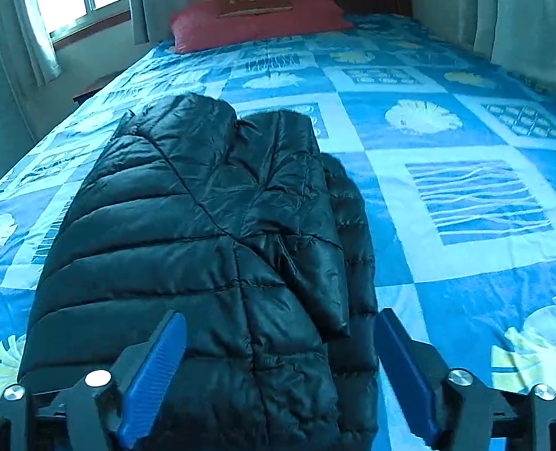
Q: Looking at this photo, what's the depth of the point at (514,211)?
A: 11.2 in
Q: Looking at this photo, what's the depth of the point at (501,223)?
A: 10.9 in
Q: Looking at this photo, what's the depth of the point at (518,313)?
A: 7.9 in
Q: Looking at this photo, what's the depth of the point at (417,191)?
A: 13.1 in
